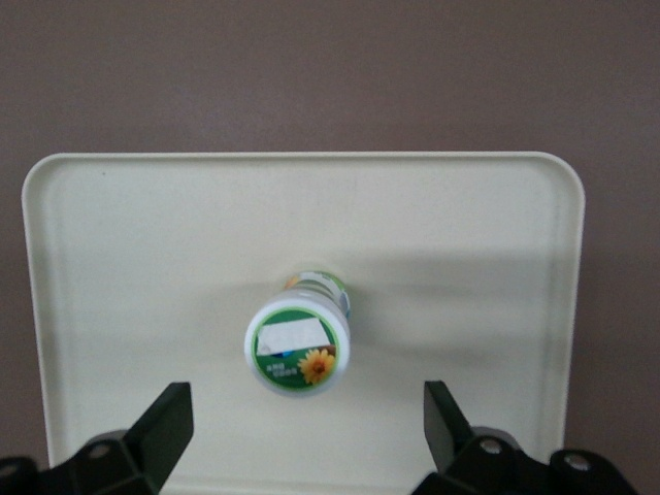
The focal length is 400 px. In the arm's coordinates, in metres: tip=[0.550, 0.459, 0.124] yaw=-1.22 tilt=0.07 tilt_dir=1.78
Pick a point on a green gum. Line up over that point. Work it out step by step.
Green gum: pixel (298, 349)
Where the gripper would land: (323, 340)
Error right in the picture ≈ -0.013 m
Error up in the picture ≈ -0.005 m
Picture right, in the arm's axes = (cos(yaw), sin(yaw)) = (cos(-1.22), sin(-1.22)) = (0.344, -0.939)
Picture up, in the arm's axes = (-sin(yaw), cos(yaw)) = (0.939, 0.344)
Move = error right × picture right + error up × picture up = -0.013 × (0.344, -0.939) + (-0.005) × (0.939, 0.344) = (-0.009, 0.010) m
Target = tip + move = (0.550, 0.459) + (-0.009, 0.010) = (0.541, 0.469) m
Distance to move = √((-0.009)² + 0.010²) = 0.013 m
Lined up before moving (within 0.02 m)? 0.013 < 0.02, so yes
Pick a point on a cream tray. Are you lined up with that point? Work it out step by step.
Cream tray: pixel (454, 238)
Where the gripper would land: (323, 340)
Error right in the picture ≈ 0.084 m
Error up in the picture ≈ 0.043 m
Picture right, in the arm's axes = (cos(yaw), sin(yaw)) = (cos(-1.22), sin(-1.22)) = (0.344, -0.939)
Picture up, in the arm's axes = (-sin(yaw), cos(yaw)) = (0.939, 0.344)
Move = error right × picture right + error up × picture up = 0.084 × (0.344, -0.939) + 0.043 × (0.939, 0.344) = (0.069, -0.064) m
Target = tip + move = (0.550, 0.459) + (0.069, -0.064) = (0.619, 0.395) m
Distance to move = √(0.069² + (-0.064)²) = 0.094 m
Lined up (within 0.02 m)? 0.094 ≥ 0.02, so no
